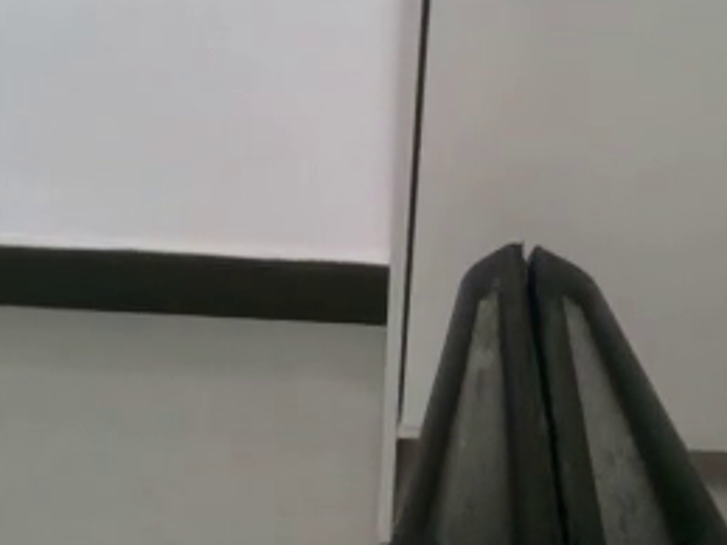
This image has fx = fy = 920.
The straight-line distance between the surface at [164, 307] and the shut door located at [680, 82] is 617 millimetres.
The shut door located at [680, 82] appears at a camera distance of 498 millimetres.
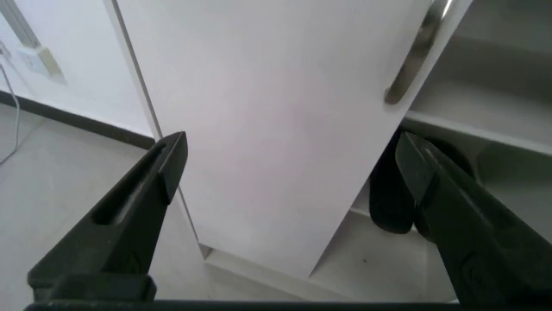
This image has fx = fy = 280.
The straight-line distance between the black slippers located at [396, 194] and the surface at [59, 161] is 1179 millimetres.
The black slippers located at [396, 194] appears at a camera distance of 555 millimetres.
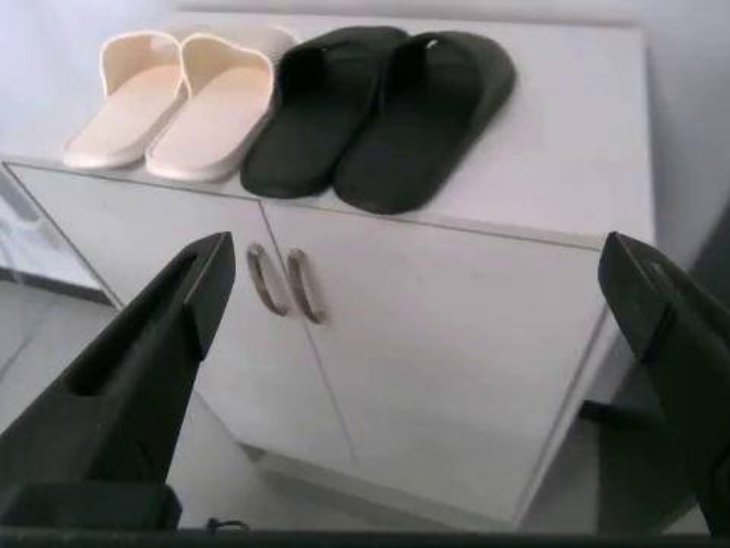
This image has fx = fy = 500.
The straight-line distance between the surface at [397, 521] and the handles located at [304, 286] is 722 millimetres.
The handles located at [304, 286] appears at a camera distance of 503 millimetres.
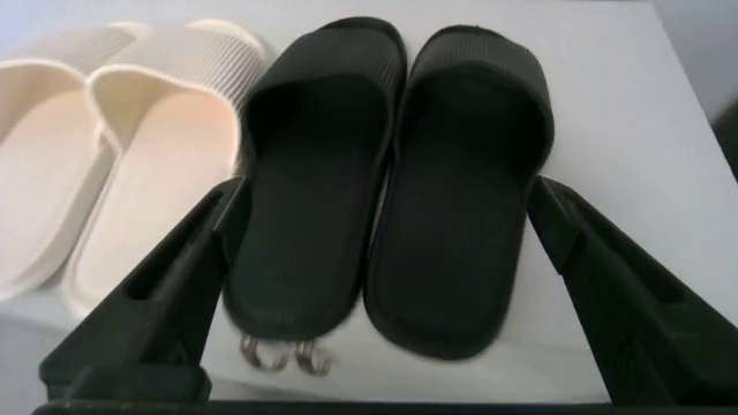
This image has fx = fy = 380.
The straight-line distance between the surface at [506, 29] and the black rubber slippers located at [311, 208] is 299 millimetres.
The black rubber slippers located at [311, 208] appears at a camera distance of 281 millimetres.
